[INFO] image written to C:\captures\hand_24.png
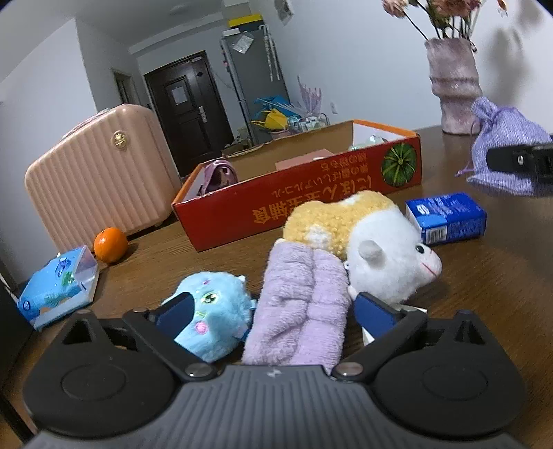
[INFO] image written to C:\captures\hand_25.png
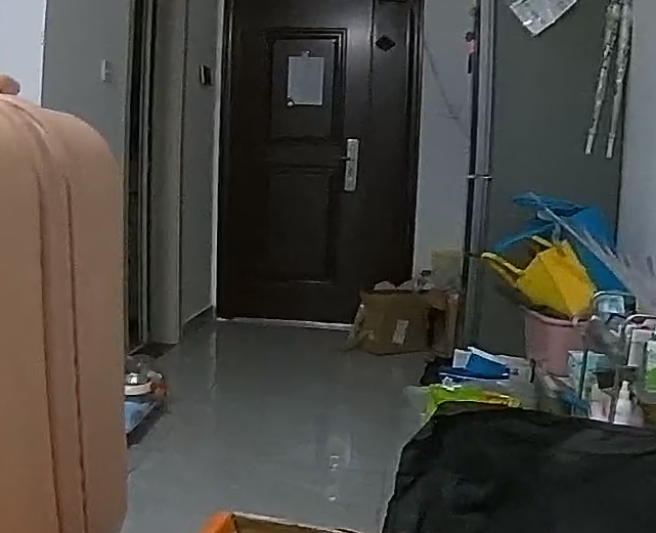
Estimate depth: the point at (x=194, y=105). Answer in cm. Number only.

409

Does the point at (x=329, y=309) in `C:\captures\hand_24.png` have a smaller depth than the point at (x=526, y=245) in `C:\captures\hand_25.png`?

Yes.

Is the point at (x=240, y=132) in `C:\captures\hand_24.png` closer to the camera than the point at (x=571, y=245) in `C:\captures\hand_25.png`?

No.

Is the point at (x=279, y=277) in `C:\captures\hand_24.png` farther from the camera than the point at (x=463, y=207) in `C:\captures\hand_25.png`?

No.

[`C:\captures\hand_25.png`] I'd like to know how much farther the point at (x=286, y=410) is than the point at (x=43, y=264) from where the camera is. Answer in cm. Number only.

280

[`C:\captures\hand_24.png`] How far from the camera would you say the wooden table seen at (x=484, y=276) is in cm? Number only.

16

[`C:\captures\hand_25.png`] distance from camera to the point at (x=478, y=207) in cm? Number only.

276

